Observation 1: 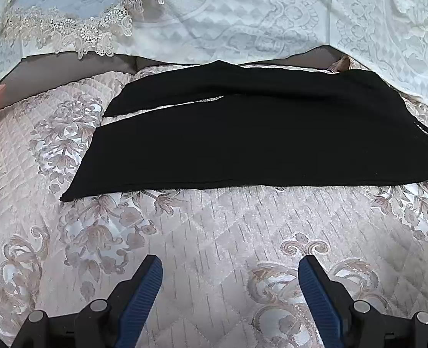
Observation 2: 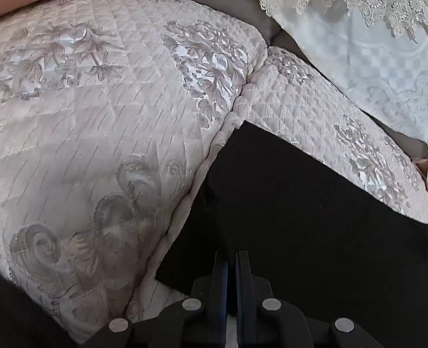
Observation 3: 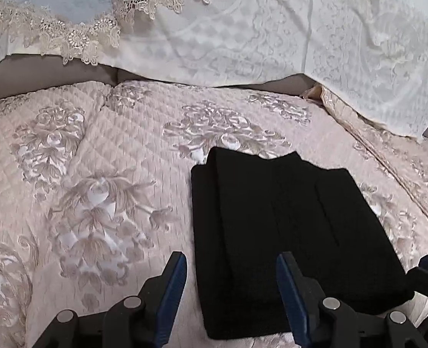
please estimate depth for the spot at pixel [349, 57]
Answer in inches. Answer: 22
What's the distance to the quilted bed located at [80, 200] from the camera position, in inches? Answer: 9
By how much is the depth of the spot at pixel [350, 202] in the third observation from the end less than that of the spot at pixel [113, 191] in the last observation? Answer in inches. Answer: 2
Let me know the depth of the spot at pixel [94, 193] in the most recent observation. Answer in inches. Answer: 10
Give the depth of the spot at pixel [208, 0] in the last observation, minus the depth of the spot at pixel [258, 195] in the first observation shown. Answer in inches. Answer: 9
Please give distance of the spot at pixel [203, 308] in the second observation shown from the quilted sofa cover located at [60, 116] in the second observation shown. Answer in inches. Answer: 6
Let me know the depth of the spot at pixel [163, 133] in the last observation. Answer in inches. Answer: 14
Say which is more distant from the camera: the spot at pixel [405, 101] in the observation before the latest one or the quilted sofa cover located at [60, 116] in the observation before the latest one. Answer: spot at pixel [405, 101] in the observation before the latest one
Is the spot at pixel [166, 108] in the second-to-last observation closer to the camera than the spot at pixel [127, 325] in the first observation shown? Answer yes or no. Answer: no
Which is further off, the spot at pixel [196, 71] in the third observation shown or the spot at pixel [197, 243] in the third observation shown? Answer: spot at pixel [196, 71] in the third observation shown
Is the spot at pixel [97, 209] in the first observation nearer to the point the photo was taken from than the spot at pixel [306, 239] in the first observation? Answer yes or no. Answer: no
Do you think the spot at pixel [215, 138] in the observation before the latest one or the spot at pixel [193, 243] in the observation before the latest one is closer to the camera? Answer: spot at pixel [193, 243] in the observation before the latest one
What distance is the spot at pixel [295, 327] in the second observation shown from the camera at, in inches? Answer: 2
